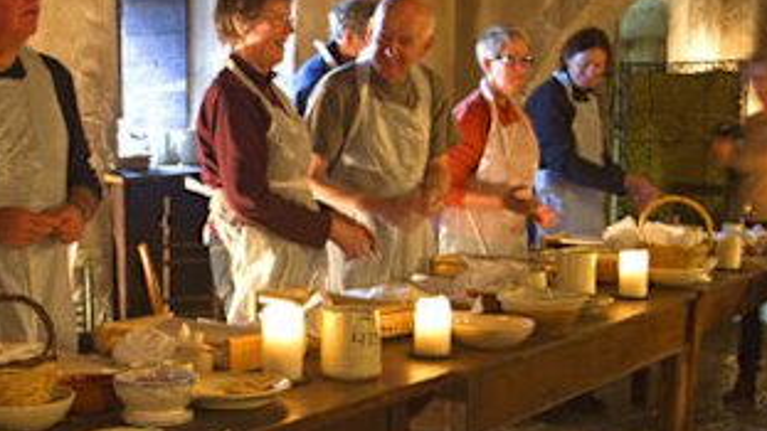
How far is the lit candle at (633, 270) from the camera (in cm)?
386.9
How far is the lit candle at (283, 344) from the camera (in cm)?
272.1
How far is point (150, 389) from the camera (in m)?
2.385
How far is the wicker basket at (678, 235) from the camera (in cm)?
416.4
